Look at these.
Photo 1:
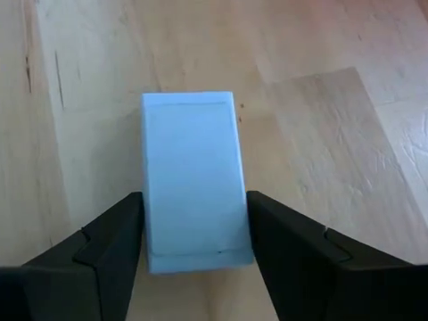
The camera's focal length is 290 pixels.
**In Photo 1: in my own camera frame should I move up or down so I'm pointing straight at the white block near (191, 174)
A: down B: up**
B: up

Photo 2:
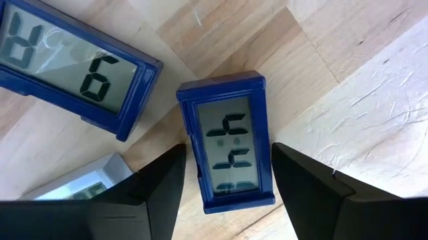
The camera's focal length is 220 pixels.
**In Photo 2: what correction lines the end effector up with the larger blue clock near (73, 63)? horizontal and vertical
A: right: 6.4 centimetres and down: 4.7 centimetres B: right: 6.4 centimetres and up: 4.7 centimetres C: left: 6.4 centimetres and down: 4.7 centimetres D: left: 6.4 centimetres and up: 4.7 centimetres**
D: left: 6.4 centimetres and up: 4.7 centimetres

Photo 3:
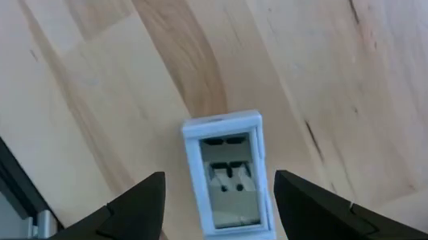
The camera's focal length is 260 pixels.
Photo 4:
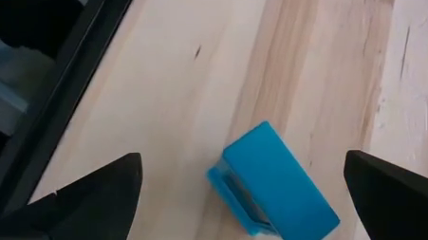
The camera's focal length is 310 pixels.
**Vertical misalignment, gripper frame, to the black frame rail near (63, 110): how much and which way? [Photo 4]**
Up: 0.9 centimetres.

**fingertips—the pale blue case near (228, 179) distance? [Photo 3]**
1.3 centimetres.

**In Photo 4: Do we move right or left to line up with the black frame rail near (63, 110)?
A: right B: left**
B: left

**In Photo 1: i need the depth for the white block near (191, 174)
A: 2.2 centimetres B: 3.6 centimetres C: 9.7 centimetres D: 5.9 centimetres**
C: 9.7 centimetres

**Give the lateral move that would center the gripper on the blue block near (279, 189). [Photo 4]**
Right: 0.5 centimetres.

